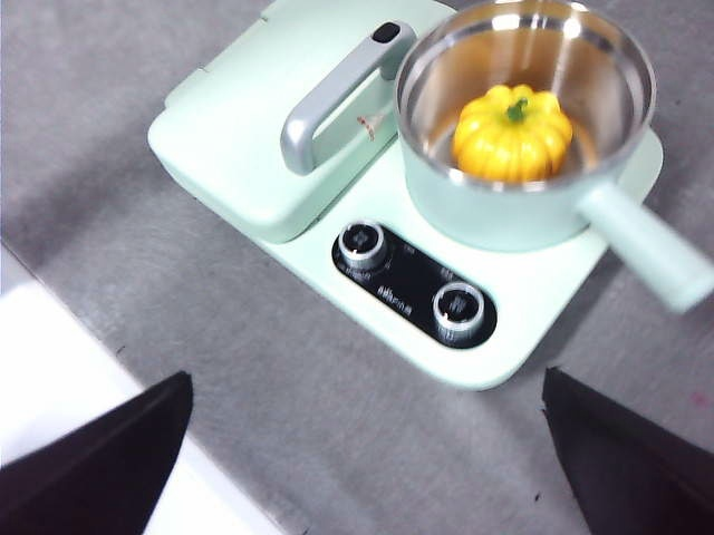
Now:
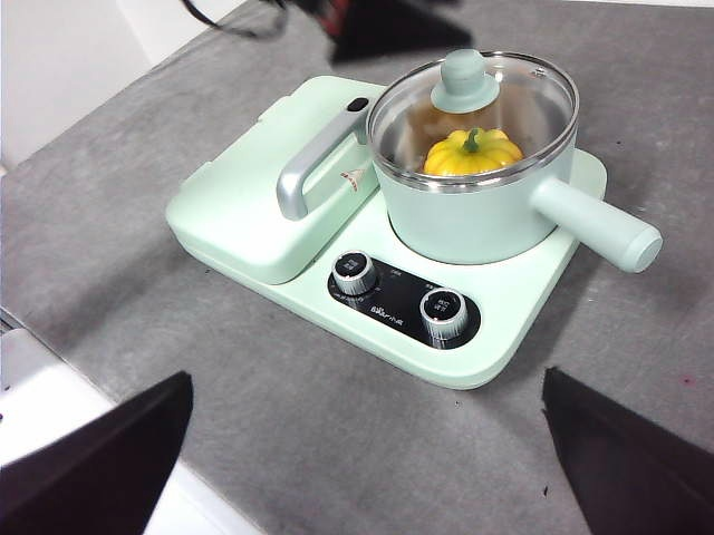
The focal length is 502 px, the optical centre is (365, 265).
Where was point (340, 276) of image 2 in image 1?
[347, 250]
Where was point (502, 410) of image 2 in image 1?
[503, 407]
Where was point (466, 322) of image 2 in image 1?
[481, 325]
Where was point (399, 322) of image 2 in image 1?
[408, 309]
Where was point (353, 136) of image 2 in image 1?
[377, 72]
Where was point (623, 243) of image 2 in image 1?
[675, 281]
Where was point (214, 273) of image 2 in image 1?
[204, 201]
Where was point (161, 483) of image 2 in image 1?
on the gripper
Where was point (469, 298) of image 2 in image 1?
[487, 296]
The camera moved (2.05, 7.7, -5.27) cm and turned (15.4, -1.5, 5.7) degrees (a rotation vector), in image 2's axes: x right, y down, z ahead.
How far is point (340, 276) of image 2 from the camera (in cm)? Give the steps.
Match in image 1: (347, 250)
Lens distortion: small
With the camera's turn undone = (347, 250) rotated by (-15.4, 1.5, -5.7) degrees = (365, 388)
Parallax in y = 388 - 276 = 112 px
Pixels from centre = 388 - 265 = 123 px
Depth = (focal length · move down - pixels from centre · move ahead) / parallax = (502 · 7.7 - 123 · (-5.27)) / 112 = (3865.4 - (-648.21)) / 112 = 4513.61 / 112 = 40.3 cm
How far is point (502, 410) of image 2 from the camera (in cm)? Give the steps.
Match in image 1: (503, 407)
Lens distortion: small
With the camera's turn undone = (503, 407) rotated by (-15.4, 1.5, -5.7) degrees = (557, 553)
Parallax in y = 553 - 410 = 143 px
Pixels from centre = 553 - 265 = 288 px
Depth = (focal length · move down - pixels from centre · move ahead) / parallax = (502 · 7.7 - 288 · (-5.27)) / 143 = (3865.4 - (-1517.76)) / 143 = 5383.16 / 143 = 37.6 cm
